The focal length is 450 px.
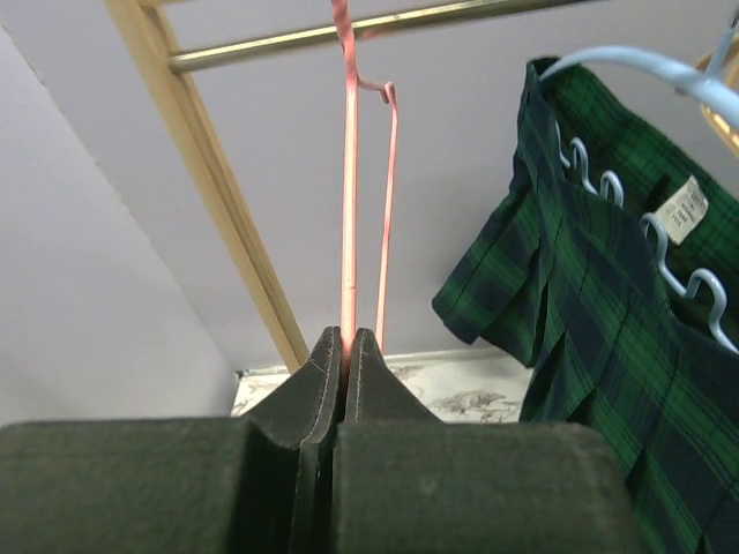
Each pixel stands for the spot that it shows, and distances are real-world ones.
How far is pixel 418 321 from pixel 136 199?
43.7 cm

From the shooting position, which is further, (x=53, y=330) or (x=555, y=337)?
(x=53, y=330)

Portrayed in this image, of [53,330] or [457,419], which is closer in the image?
[53,330]

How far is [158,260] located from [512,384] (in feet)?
1.812

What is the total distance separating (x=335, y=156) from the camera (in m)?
0.538

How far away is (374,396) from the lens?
0.089 metres

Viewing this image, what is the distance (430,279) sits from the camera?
0.664 meters

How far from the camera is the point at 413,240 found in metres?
0.616

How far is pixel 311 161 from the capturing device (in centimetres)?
54.1

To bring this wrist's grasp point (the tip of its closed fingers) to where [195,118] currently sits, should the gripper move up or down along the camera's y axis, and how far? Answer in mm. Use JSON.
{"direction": "up", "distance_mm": 105}

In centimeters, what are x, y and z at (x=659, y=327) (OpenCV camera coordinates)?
(15.3, 2.4, 23.9)

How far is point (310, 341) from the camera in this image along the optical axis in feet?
2.520

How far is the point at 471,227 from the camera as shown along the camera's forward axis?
600mm

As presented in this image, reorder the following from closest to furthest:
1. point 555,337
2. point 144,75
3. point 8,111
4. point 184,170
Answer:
point 144,75, point 555,337, point 8,111, point 184,170

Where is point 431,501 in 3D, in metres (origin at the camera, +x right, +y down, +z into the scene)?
(0.004, 0.015, 0.030)

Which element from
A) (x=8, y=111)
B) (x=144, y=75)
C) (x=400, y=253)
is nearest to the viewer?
(x=144, y=75)

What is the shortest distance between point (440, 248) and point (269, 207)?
0.236 meters

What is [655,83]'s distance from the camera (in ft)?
1.538

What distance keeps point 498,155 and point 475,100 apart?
73 mm

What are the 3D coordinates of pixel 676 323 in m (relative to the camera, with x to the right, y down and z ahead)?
(0.138, 0.019, 0.203)

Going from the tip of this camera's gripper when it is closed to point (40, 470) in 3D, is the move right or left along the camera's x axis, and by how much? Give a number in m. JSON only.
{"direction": "left", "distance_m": 0.017}

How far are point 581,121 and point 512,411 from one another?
1.435ft

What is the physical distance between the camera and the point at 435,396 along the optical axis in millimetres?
698

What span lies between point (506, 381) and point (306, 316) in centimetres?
32.8

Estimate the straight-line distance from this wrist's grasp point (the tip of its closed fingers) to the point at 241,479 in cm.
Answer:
11.1

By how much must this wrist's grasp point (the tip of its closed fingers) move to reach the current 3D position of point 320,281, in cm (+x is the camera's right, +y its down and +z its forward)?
(-7.1, -2.1, 52.3)

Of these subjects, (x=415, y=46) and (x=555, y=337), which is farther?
(x=415, y=46)
